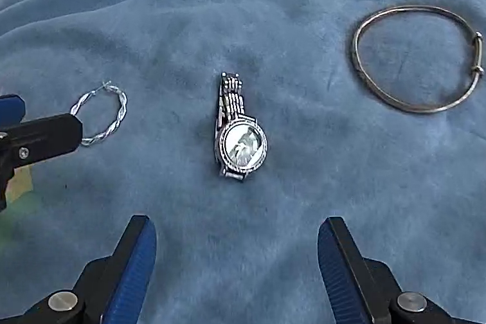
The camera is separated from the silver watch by 0.177 m.
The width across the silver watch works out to 0.020 m.
